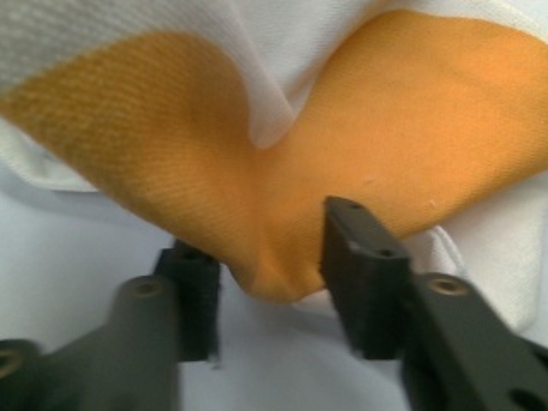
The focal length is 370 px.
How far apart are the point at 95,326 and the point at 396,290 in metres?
0.103

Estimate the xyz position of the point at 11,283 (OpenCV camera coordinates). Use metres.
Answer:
(-0.099, 0.029, 0.131)

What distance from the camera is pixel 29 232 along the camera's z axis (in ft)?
0.473

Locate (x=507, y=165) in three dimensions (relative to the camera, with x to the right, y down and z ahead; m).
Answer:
(0.063, -0.011, 0.107)

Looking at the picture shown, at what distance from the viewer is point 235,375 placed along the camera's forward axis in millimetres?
120

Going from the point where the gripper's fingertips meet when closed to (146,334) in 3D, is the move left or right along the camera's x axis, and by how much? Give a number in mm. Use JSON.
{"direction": "left", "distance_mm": 18}

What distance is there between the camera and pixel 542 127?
0.378ft

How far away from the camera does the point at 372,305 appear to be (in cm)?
7.4

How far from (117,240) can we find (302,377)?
8.7 centimetres

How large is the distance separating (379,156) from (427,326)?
0.066 meters

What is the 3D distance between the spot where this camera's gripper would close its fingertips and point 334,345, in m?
0.050

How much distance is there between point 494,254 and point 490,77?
0.058 metres

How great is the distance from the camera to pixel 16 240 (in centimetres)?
14.1

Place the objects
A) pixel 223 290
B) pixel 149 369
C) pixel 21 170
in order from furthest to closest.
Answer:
1. pixel 21 170
2. pixel 223 290
3. pixel 149 369

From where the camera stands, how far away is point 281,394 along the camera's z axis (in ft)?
0.387

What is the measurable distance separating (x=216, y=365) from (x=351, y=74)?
11.6cm

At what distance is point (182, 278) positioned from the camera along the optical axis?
7.3cm

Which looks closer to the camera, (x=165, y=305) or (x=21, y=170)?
(x=165, y=305)

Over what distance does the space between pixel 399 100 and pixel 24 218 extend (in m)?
0.156

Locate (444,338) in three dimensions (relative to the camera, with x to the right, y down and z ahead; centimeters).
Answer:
(2.5, 2.0, 5.8)

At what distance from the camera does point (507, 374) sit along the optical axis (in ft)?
0.172

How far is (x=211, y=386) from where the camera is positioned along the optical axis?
117 millimetres

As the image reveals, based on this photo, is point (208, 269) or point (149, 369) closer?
point (149, 369)

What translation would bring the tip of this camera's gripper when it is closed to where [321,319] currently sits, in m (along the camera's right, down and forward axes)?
(0.018, 0.033, 0.018)

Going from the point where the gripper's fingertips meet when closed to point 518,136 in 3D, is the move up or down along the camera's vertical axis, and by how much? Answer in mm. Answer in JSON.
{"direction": "up", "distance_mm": 26}

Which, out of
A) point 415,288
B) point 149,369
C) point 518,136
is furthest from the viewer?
point 518,136

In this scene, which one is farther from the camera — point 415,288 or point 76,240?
point 76,240
